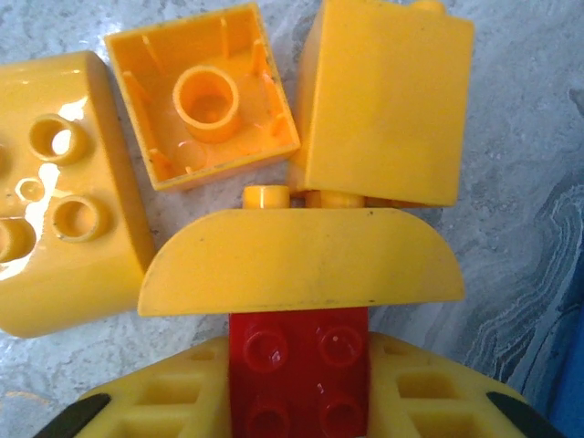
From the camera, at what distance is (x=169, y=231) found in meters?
0.093

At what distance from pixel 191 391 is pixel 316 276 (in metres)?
0.035

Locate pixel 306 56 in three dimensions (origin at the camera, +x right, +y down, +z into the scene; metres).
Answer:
(0.003, -0.038, 0.083)

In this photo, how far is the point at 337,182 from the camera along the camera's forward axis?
0.069 meters

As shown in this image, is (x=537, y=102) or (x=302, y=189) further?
(x=537, y=102)

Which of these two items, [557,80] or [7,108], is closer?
[7,108]

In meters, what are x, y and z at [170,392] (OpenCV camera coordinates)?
(-0.024, 0.035, 0.070)

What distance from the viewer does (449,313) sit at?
107mm

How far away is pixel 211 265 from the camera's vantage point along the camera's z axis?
0.063m

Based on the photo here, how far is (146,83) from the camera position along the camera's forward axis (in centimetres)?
8.2

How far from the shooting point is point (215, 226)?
64 mm

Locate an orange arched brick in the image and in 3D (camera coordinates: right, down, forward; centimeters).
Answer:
(301,260), at (0.2, 0.8, 6.7)

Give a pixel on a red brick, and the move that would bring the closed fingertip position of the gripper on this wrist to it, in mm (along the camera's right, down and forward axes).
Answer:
(299, 365), offset (0, -5, -20)

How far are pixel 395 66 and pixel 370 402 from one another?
0.062 m

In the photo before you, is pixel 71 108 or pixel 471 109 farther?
pixel 471 109

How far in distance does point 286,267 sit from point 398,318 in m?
0.054

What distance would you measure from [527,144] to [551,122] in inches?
0.44

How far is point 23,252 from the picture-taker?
0.230 feet

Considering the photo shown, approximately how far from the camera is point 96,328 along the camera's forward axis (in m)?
0.091
